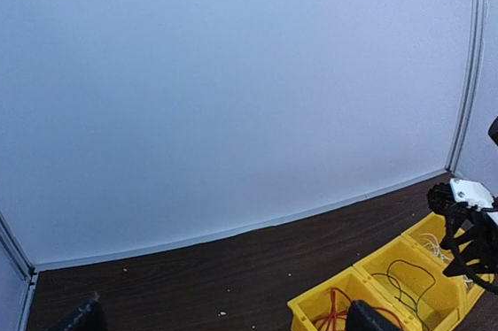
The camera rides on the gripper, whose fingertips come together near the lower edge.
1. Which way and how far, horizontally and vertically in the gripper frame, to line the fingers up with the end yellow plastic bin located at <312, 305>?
123 mm right / 244 mm down
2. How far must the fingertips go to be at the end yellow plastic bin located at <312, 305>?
~338 mm
